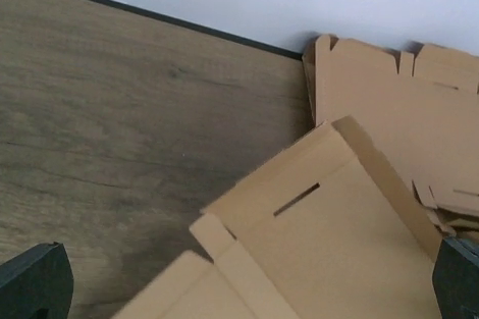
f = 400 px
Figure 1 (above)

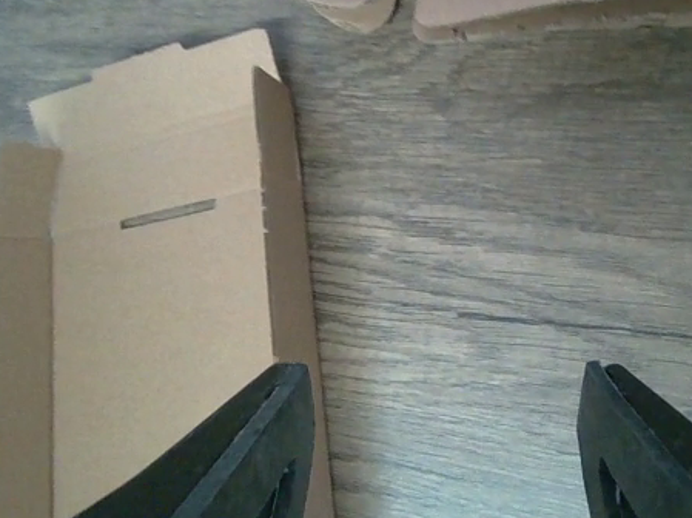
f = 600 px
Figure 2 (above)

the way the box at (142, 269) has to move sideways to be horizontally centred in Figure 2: right.
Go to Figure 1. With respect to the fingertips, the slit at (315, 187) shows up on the right side of the frame.
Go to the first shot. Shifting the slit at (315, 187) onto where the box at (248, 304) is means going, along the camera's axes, 0.053 metres to the left, 0.080 metres down and 0.027 metres back.
